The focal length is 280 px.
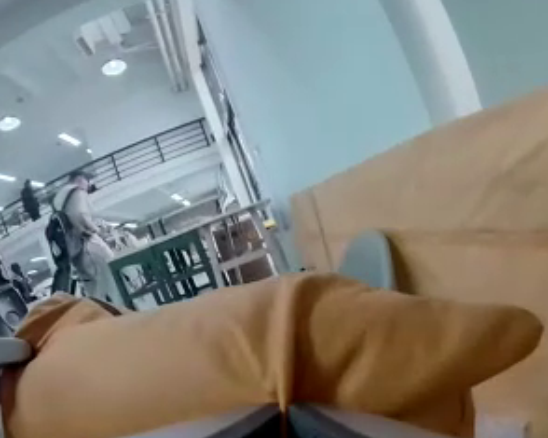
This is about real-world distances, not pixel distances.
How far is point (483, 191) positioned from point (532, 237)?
12.3cm

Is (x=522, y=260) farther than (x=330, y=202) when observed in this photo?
No

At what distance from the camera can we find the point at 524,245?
393 millimetres

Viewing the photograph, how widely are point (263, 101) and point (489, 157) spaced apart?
1.562m

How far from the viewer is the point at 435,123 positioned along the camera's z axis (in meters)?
0.584

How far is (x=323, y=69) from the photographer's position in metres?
0.960

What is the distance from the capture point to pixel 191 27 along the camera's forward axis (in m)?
4.831

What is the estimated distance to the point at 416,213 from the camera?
0.668m

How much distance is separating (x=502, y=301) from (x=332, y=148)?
0.819 meters

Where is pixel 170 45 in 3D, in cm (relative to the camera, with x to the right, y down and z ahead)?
(-212.0, -364.7, 536.2)

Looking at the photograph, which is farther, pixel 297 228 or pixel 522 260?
pixel 297 228

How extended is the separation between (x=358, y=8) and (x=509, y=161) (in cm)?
55.4

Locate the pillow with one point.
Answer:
[301,336]

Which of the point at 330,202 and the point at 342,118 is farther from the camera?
the point at 330,202

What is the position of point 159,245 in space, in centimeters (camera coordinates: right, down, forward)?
(-90.5, 19.0, 212.7)

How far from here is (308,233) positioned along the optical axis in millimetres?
1505

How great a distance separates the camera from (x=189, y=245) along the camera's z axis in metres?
2.370

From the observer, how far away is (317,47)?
36.74 inches
